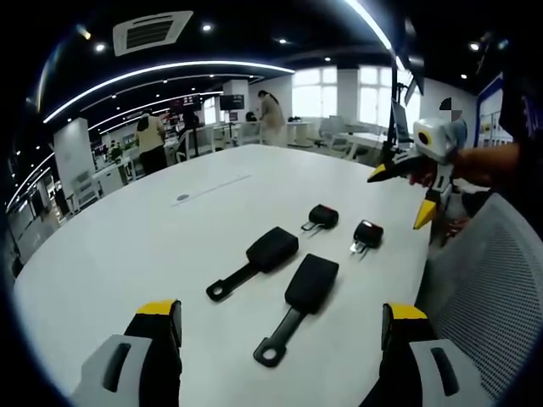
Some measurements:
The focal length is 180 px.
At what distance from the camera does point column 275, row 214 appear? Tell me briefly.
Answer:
Depth: 38.7 centimeters.
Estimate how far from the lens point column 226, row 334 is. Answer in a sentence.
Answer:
It's about 17.4 centimeters away.
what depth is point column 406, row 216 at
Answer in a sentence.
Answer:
I'd estimate 35.9 centimeters.
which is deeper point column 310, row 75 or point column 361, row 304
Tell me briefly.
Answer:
Point column 310, row 75.
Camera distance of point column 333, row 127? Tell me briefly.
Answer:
Maybe 243.5 centimeters.
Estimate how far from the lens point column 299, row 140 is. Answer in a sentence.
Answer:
I'd estimate 397.8 centimeters.
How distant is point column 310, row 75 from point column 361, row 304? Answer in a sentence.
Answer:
It comes to 525.1 centimeters.
